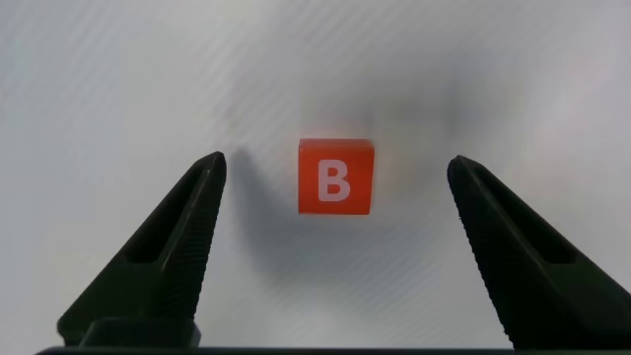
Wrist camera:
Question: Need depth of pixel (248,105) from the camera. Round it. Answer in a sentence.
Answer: The range from the camera to pixel (248,105) is 13 cm.

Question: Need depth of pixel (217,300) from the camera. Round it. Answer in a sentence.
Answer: The range from the camera to pixel (217,300) is 17 cm.

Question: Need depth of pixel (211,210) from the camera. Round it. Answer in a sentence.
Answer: The range from the camera to pixel (211,210) is 11 cm.

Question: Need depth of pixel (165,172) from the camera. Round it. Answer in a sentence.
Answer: The range from the camera to pixel (165,172) is 14 cm.

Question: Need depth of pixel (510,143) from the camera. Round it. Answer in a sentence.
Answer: The range from the camera to pixel (510,143) is 14 cm.

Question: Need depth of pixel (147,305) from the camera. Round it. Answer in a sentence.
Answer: The range from the camera to pixel (147,305) is 7 cm.

